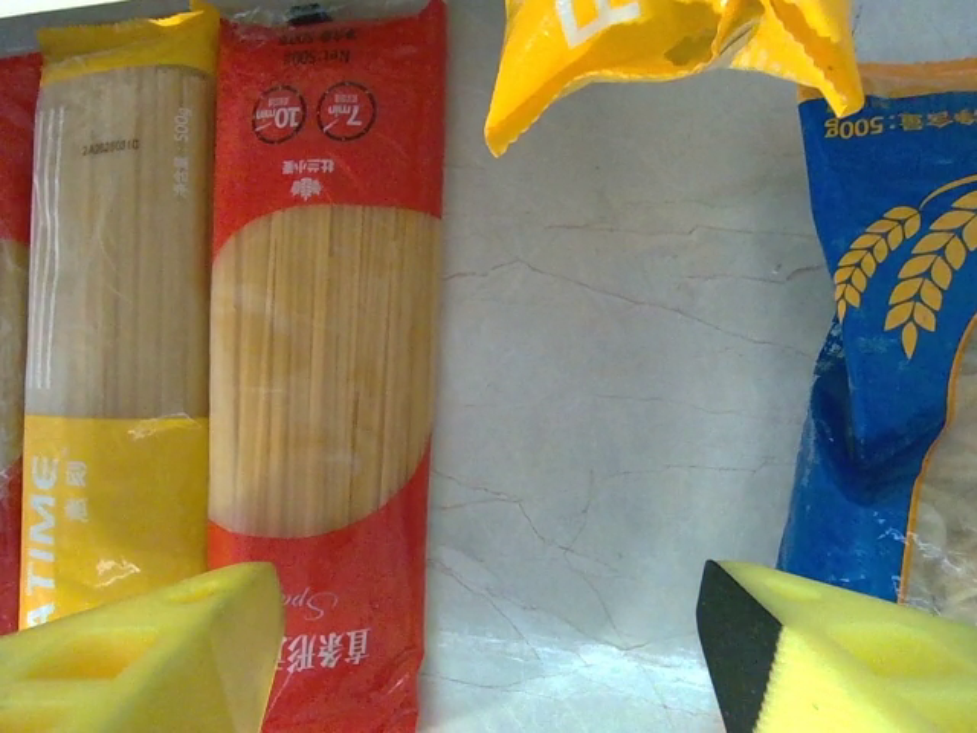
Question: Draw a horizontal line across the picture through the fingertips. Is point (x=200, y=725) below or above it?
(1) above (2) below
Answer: 2

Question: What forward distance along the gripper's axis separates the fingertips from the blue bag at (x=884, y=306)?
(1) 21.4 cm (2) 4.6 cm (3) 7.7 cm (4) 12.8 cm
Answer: 3

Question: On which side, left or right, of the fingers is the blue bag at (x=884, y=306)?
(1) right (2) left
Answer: 1

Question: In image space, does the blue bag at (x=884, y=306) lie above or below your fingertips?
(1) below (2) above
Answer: 2

